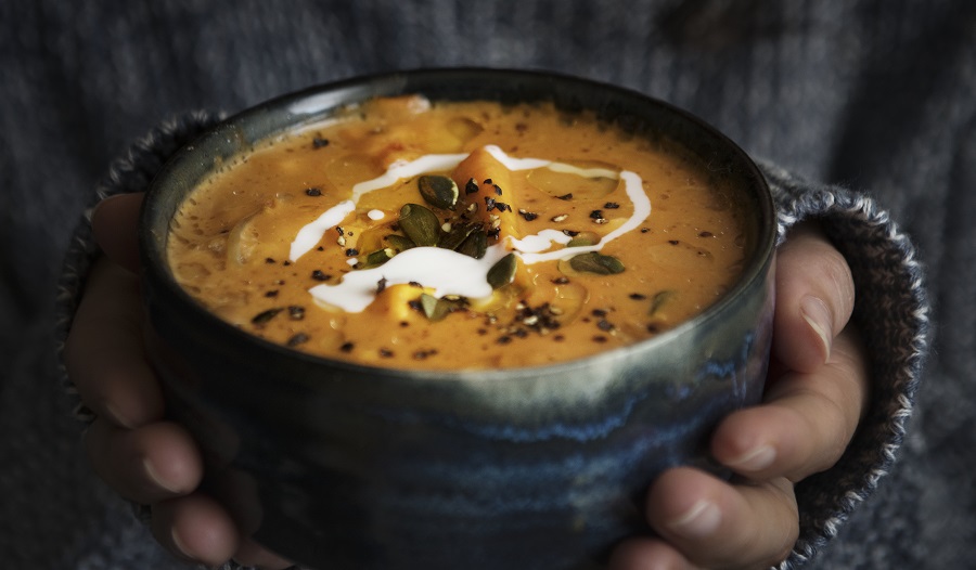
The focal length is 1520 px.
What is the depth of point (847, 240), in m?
0.368
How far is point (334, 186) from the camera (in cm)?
33.7
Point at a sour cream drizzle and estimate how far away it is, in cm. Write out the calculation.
Position in the image: (452, 262)
Edges: (293, 259), (647, 197)
Apparent size = sqrt((647 - 293)^2 + (259 - 197)^2) = 359 px
Actual size: about 7.1 cm
Depth = focal length * actual size / apparent size = 1520 * 7.1 / 359 = 30.1 cm
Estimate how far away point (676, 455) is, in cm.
27.3
